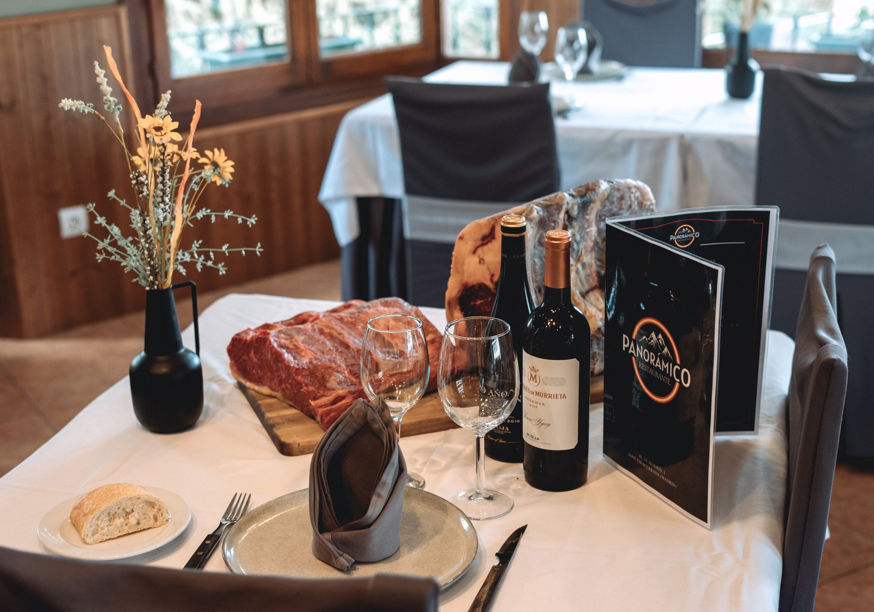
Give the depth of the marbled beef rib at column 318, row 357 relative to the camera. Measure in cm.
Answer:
186 centimetres.
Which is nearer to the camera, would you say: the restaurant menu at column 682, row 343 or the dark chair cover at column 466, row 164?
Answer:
The restaurant menu.
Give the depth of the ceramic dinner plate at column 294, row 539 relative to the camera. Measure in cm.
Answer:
152 centimetres.
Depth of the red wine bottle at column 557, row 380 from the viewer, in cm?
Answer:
155 centimetres.
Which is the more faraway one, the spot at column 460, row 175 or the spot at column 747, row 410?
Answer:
The spot at column 460, row 175.
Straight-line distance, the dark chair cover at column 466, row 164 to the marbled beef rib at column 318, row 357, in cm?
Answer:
130 centimetres.
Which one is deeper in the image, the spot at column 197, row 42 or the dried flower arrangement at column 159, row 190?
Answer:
The spot at column 197, row 42.
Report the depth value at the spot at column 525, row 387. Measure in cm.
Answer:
158 centimetres.
